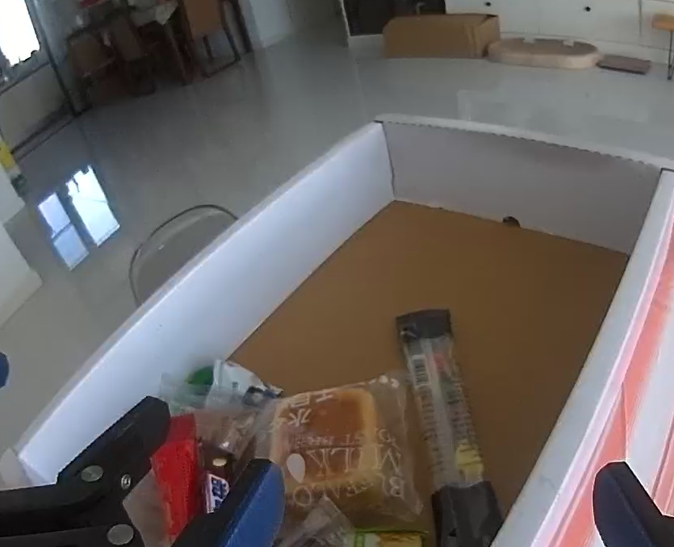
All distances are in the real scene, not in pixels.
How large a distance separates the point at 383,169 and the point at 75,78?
512.0 centimetres

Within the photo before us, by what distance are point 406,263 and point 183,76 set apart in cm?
405.9

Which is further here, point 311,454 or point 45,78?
point 45,78

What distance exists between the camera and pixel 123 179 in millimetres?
2698

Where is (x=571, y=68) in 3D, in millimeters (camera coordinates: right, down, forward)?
(1145, -1101, 2213)

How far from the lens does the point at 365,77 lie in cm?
276.3

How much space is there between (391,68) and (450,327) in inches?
107.10

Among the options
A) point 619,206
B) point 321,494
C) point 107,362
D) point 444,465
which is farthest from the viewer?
point 619,206

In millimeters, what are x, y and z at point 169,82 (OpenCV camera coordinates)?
(-1548, -1718, 4092)

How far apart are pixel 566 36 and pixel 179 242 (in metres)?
2.56

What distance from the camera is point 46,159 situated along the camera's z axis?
383.1 cm

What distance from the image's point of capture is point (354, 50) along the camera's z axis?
3.33 metres

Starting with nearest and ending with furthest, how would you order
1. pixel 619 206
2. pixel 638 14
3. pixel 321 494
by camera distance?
pixel 321 494
pixel 619 206
pixel 638 14

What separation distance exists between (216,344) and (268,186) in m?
1.67

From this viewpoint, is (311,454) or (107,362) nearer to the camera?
(311,454)

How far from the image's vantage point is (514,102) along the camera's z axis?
6.655ft

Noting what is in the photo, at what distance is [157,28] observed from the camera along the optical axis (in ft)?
11.81

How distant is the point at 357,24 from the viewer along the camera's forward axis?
328.9 cm

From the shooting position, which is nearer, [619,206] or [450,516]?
[450,516]

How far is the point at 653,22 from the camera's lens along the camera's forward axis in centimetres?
190.7

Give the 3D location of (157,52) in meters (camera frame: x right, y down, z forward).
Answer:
(-1.601, -1.902, 3.812)

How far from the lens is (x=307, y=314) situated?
45.3cm

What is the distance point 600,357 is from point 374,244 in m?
0.31
